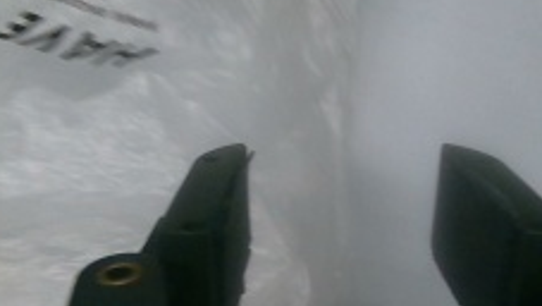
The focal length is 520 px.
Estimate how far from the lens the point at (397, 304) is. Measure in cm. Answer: ~13.7 cm
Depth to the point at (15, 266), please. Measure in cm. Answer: ~14.7 cm
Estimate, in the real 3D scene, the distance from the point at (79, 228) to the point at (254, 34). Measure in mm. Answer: ~93 mm
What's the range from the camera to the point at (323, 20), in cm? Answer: ~19.7 cm
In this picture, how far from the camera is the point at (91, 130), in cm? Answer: ~17.5 cm
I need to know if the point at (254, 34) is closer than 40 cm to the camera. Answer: yes
